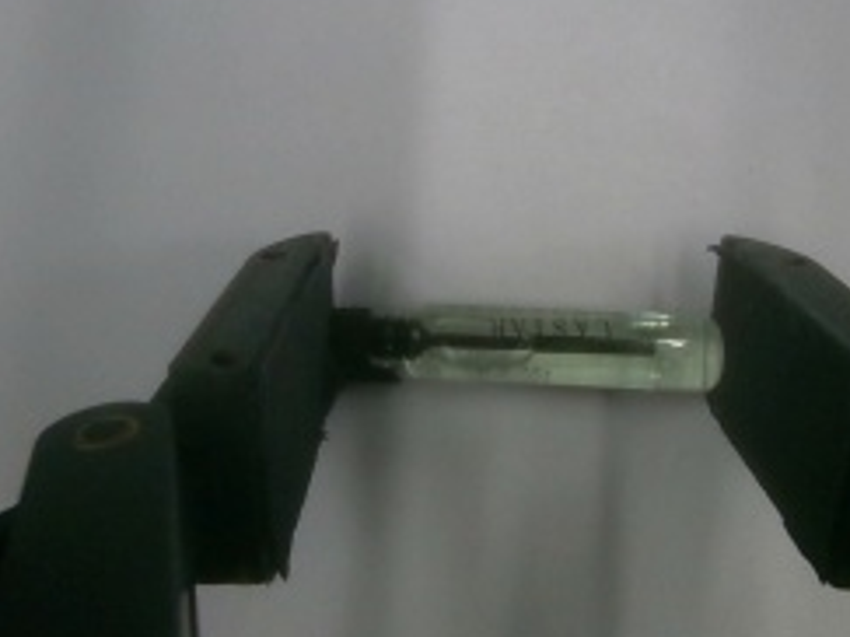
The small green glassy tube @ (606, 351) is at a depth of 8.7 centimeters.
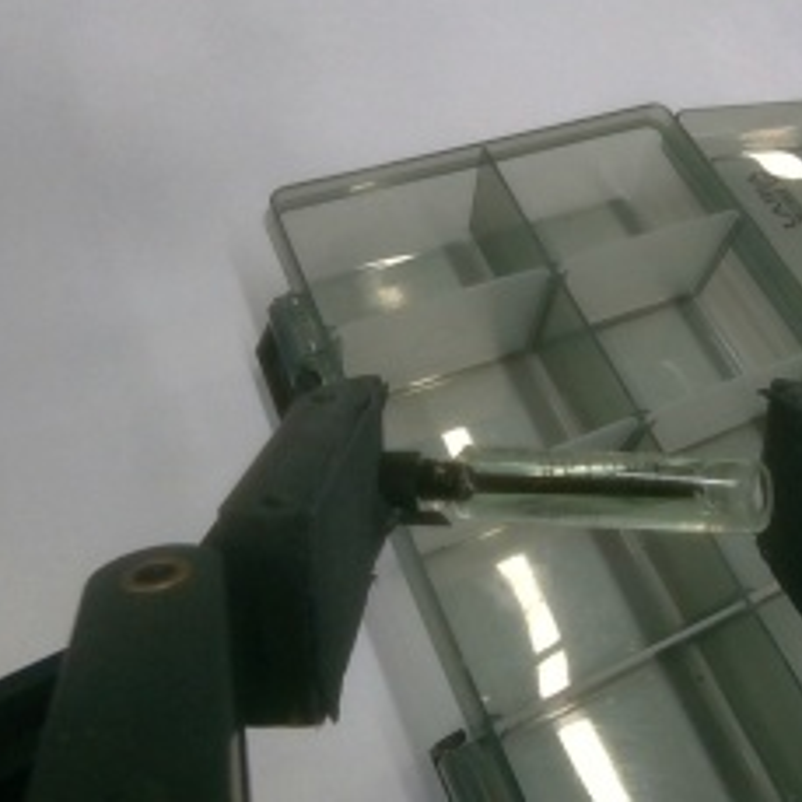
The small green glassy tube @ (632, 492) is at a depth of 8.4 centimeters.
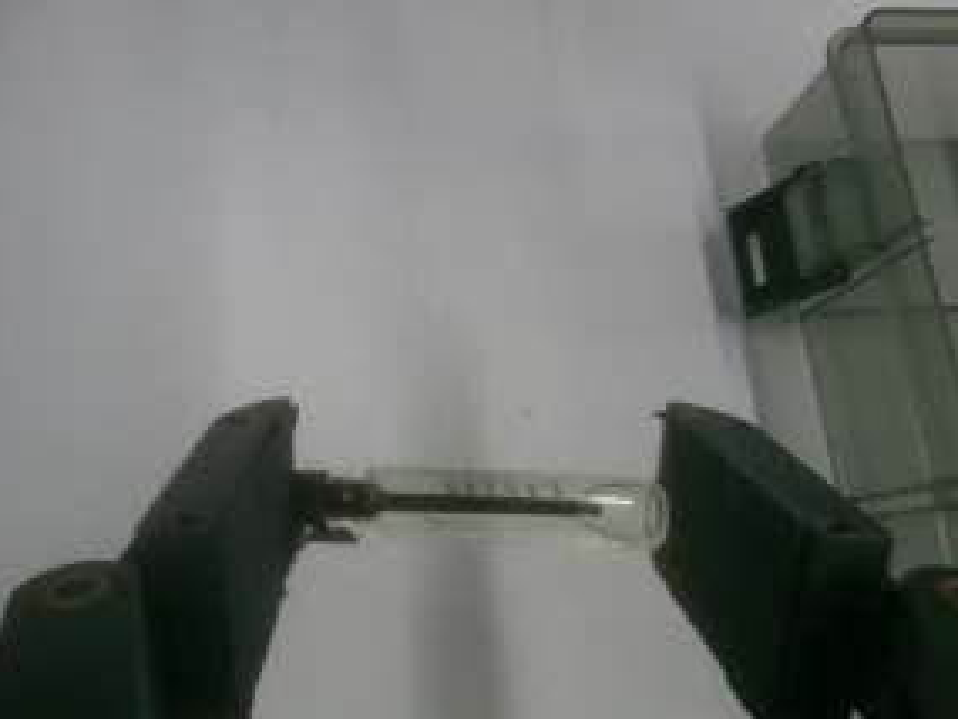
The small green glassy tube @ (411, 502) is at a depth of 8.5 centimeters.
